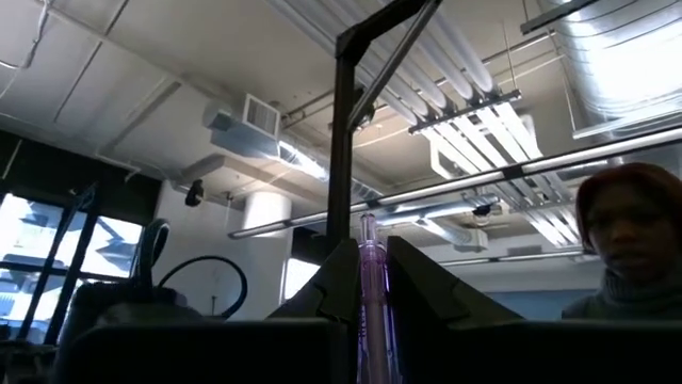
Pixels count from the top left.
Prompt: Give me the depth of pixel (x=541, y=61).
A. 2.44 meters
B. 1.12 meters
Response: A

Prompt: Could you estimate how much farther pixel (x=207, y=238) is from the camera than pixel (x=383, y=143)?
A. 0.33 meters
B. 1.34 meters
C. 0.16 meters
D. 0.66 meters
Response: B

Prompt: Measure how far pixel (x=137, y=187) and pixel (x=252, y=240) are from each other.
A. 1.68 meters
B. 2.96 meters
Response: A

